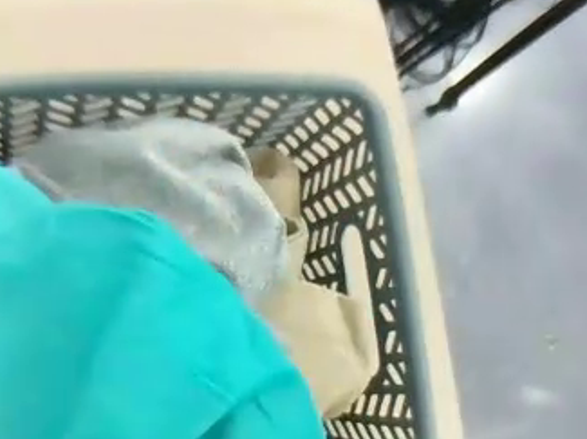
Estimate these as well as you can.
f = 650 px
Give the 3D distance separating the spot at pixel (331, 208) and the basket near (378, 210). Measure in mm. 48 millimeters
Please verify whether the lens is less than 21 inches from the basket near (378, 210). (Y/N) Y
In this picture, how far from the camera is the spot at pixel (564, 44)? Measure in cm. 198.2 centimeters
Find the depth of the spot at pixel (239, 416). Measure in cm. 20.8 centimeters
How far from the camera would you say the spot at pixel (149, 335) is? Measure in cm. 19.3 centimeters
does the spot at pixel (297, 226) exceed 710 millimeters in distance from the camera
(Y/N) N
